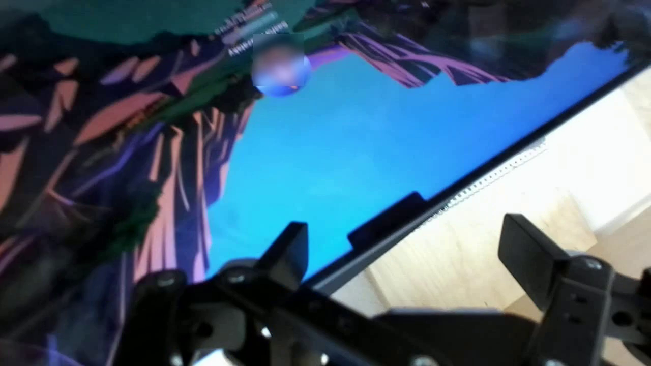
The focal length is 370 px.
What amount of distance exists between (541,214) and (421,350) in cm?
51.4

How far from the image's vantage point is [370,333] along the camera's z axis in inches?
3.08

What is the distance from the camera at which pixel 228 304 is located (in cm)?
10.8

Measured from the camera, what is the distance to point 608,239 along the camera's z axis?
0.521 metres

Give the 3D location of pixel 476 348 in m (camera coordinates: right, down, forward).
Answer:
(0.033, 0.037, 0.084)

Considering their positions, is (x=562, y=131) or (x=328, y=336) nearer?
(x=328, y=336)

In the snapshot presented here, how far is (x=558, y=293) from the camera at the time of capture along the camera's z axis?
0.094 m

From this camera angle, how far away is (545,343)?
75mm

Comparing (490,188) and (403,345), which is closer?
(403,345)

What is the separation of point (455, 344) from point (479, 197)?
17.20 inches

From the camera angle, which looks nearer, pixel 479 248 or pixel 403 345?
pixel 403 345

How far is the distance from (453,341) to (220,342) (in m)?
0.065

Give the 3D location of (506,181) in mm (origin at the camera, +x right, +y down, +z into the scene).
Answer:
(239, -4, 500)

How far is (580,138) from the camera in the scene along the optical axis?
0.543 meters

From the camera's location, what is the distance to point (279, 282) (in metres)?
0.106

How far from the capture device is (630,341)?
114mm

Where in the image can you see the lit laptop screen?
[330, 152]

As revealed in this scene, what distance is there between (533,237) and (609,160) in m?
0.547
